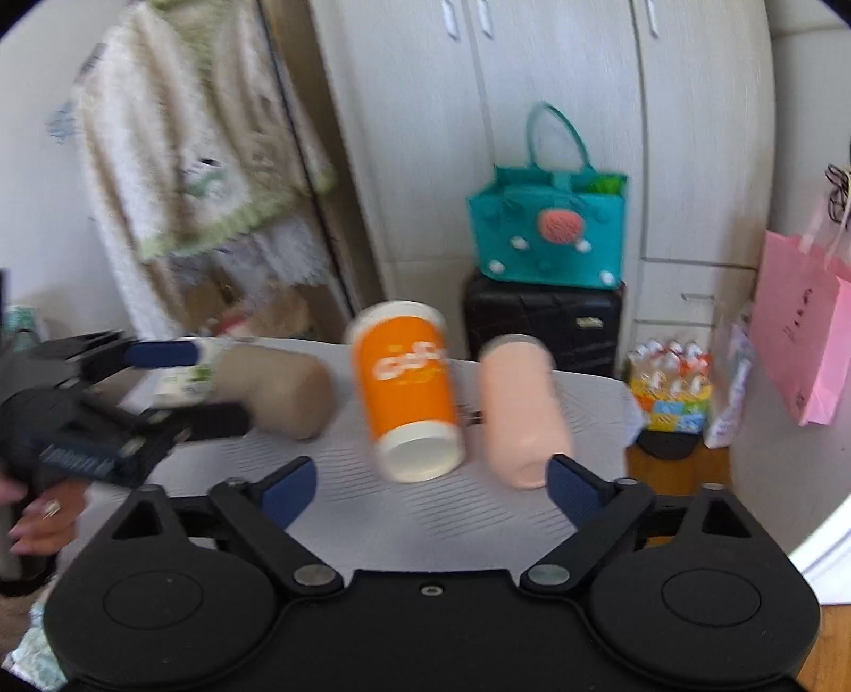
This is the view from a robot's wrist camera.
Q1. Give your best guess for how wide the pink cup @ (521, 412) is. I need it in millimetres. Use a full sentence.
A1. The real-world width of the pink cup @ (521, 412) is close to 54 millimetres.

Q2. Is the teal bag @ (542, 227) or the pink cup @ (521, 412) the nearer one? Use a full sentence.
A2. Between the teal bag @ (542, 227) and the pink cup @ (521, 412), the one that comes first in depth is the pink cup.

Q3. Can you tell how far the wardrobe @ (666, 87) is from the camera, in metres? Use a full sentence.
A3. In camera coordinates, the wardrobe @ (666, 87) has a depth of 0.552 metres.

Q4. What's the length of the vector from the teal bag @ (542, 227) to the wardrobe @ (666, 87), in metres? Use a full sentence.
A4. As the crow flies, the teal bag @ (542, 227) to the wardrobe @ (666, 87) is 0.455 metres.

